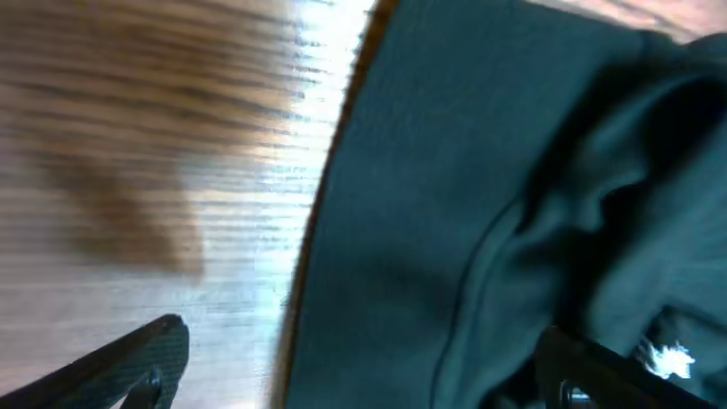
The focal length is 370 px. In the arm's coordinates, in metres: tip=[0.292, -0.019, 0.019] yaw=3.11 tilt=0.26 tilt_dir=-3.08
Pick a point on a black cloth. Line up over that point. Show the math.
Black cloth: pixel (524, 215)
Where the gripper would land: (341, 276)
Gap right in the image: about 0.056 m
Gap up in the image: about 0.021 m
Image right, in the arm's axes = (cos(yaw), sin(yaw)) = (cos(3.11), sin(3.11)) = (-1.000, 0.032)
Image up, in the arm's axes = (-sin(yaw), cos(yaw)) = (-0.032, -1.000)
Move = gap right * image right + gap up * image up = 0.056 * (-1.000, 0.032) + 0.021 * (-0.032, -1.000) = (-0.057, -0.019) m
Goal = tip + move = (0.292, -0.019) + (-0.057, -0.019) = (0.235, -0.038) m
Distance to move = sqrt((-0.057)^2 + (-0.019)^2) = 0.060 m
Lined up already (within 0.02 m)? 0.060 >= 0.02, so no
